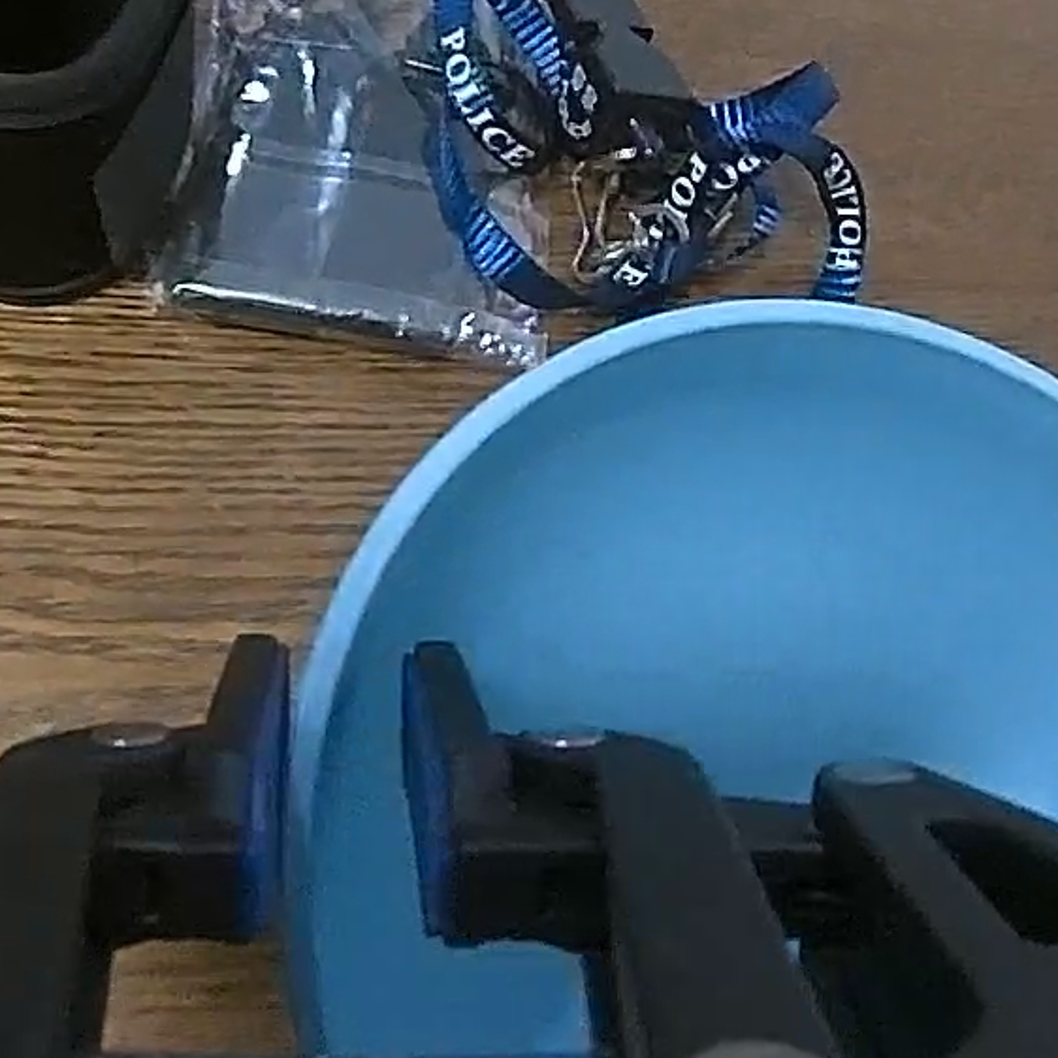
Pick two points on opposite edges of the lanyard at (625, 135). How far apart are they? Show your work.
Actual size ~ 8.1 cm
Edge pixels: (432, 130), (831, 141)
Apparent size = sqrt((831 - 432)**2 + (141 - 130)**2) = 399 px
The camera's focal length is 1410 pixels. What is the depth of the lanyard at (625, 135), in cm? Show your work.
Distance = focal length * actual size / apparent size = 1410 * 8.1 / 399 = 28.6 cm
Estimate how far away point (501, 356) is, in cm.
26.8
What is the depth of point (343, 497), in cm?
25.4
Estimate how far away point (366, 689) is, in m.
0.153
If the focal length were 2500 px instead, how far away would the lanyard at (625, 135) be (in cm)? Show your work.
Distance = focal length * actual size / apparent size = 2500 * 8.1 / 399 = 50.8 cm
